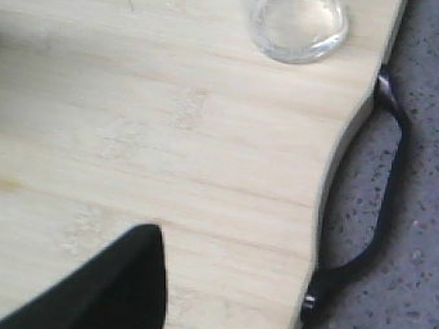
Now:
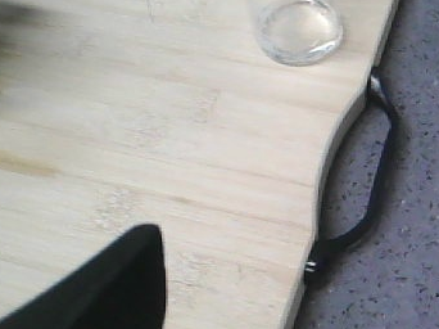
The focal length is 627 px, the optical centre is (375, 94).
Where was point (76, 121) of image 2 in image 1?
[42, 127]
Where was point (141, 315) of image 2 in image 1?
on the gripper
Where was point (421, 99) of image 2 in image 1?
[436, 102]
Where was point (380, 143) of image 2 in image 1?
[389, 153]
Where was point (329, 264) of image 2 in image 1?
[330, 296]
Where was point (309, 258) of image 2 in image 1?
[308, 293]
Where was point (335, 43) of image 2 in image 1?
[339, 37]
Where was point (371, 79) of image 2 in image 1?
[380, 79]
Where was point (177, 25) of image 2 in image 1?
[160, 14]
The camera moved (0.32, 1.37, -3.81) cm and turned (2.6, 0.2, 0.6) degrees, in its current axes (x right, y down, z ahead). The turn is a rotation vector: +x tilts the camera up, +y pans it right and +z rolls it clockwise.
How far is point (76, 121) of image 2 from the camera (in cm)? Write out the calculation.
Match in image 1: (42, 127)
Lens distortion: small
With the camera's turn undone = (42, 127) rotated by (-2.6, -0.2, -0.6) degrees = (39, 159)
Disparity in y = 159 − 121 = 38 px
Pixels from centre = 159 − 94 = 65 px
Depth = (focal length × move down − pixels from centre × move ahead) / disparity = (627 × 1.37 − 65 × (-3.81)) / 38 = (858.99 − (-247.65)) / 38 = 1106.64 / 38 = 29.1 cm
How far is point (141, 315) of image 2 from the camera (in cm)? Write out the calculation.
Match in image 1: it moves with the camera, so can't triangulate
Depth by eye ≈ 10.3 cm
